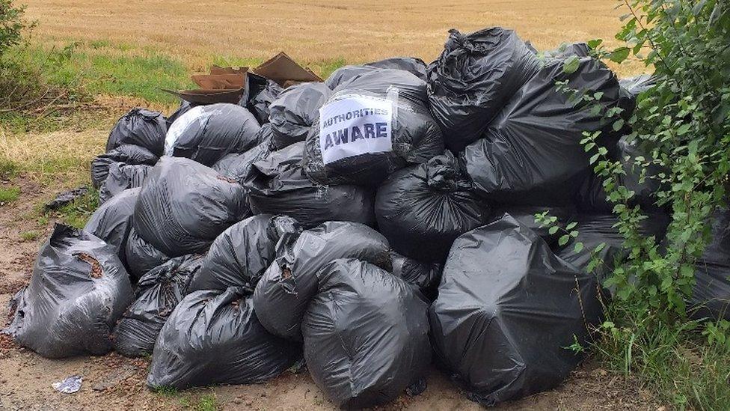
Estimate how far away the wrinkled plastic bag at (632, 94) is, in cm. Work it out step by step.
Edge pixels: (654, 76), (624, 113)
Actual size: about 22.5 cm
Size in pixels = sqrt((654 - 624)^2 + (113 - 76)^2) = 48 px
Focal length: about 700 px
Depth = focal length * actual size / size in pixels = 700 * 22.5 / 48 = 328.1 cm
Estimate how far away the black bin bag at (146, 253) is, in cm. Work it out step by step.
Edge pixels: (129, 231), (167, 261)
Actual size: about 26.5 cm
Size in pixels = sqrt((167 - 129)^2 + (261 - 231)^2) = 48 px
Depth = focal length * actual size / size in pixels = 700 * 26.5 / 48 = 386.5 cm
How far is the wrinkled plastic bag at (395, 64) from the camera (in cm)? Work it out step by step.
Edge pixels: (364, 64), (426, 80)
Actual size: about 39.8 cm
Size in pixels = sqrt((426 - 364)^2 + (80 - 64)^2) = 64 px
Depth = focal length * actual size / size in pixels = 700 * 39.8 / 64 = 435.3 cm
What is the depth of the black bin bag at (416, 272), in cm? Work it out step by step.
Edge pixels: (392, 267), (440, 281)
Actual size: about 23.5 cm
Size in pixels = sqrt((440 - 392)^2 + (281 - 267)^2) = 50 px
Depth = focal length * actual size / size in pixels = 700 * 23.5 / 50 = 329.0 cm
